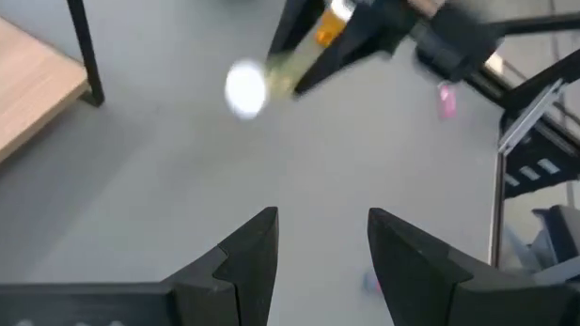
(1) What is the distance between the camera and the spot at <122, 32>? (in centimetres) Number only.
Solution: 34.6
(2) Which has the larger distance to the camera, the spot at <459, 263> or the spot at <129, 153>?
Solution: spot at <129, 153>
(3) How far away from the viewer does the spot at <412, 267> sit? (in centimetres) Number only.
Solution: 7.2
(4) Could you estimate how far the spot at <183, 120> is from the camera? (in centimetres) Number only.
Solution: 33.2
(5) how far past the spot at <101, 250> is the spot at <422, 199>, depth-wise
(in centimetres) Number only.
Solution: 16.3
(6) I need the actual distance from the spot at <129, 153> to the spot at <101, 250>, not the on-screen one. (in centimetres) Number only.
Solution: 9.2
